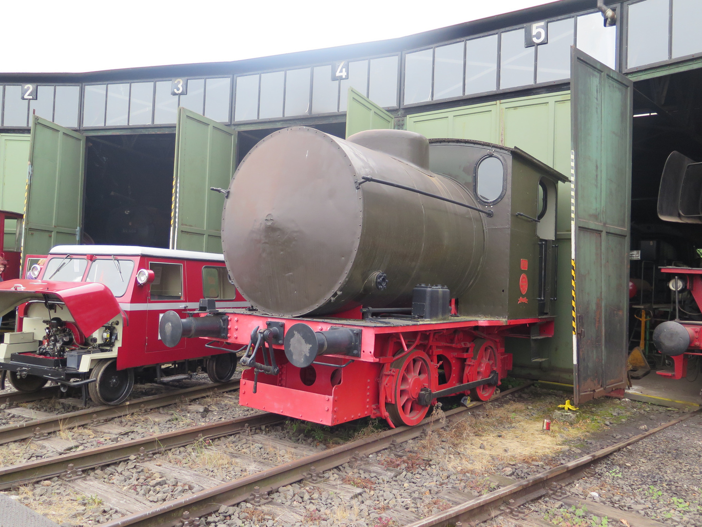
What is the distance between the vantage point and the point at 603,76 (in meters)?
6.75

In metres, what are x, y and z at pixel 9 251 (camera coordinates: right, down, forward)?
(-8.65, -0.32, 12.57)

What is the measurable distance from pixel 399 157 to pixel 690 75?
559cm

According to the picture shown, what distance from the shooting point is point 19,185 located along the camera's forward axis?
548 inches

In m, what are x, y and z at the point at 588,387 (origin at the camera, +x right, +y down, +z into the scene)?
(2.99, 1.56, 6.24)

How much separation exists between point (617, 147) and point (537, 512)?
5.51 m

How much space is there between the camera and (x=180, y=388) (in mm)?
7215

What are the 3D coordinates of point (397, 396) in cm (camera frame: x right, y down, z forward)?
(47, 135, 502)

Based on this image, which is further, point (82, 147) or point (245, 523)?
point (82, 147)

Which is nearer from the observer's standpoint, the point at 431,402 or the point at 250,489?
the point at 250,489

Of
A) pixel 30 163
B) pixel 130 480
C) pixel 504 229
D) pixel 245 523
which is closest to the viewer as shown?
pixel 245 523

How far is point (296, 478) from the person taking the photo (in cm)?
392

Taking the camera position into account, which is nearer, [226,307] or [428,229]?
[428,229]

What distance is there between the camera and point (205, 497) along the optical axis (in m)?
3.35

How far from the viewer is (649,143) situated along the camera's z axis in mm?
12281

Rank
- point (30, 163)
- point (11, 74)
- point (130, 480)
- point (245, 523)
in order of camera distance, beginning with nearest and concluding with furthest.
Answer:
point (245, 523) → point (130, 480) → point (30, 163) → point (11, 74)

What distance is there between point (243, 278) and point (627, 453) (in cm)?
433

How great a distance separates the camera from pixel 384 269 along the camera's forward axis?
4.84m

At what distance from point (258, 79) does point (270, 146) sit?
8.34 metres

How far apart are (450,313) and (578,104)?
9.93 ft

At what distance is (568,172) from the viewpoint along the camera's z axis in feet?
28.3

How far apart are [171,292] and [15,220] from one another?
32.7 feet

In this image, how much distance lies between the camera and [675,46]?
764cm
